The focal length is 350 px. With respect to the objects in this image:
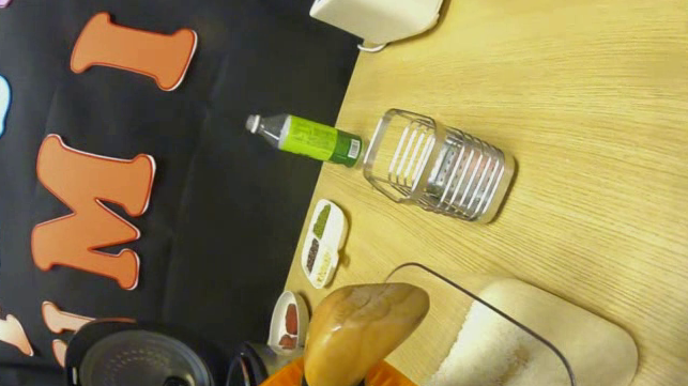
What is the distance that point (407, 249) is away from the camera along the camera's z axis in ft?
1.406

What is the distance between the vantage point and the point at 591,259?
19.9cm

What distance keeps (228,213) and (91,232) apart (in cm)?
34.4

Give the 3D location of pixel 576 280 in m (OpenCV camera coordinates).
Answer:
(0.176, 0.073, 0.206)

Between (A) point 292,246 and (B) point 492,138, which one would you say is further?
(A) point 292,246

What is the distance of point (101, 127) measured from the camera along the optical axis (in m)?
0.600

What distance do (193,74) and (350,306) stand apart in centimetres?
73.6

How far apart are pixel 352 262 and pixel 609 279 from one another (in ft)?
1.376

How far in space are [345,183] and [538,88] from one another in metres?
0.436

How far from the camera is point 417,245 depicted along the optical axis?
410mm

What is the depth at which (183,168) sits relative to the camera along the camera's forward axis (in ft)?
2.285

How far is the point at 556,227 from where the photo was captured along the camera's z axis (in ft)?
0.779

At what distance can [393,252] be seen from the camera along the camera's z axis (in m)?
0.455

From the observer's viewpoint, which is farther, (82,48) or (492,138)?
(82,48)

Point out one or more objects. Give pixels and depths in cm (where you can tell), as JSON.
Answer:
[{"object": "green bottle", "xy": [305, 137], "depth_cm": 52.0}, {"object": "wooden spoon", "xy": [361, 332], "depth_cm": 9.1}, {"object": "wire chopstick holder", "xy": [439, 166]}]

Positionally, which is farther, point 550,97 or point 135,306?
point 135,306

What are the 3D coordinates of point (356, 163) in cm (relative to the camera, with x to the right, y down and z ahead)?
(2.2, -5.7, 56.7)

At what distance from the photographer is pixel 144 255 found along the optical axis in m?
0.692
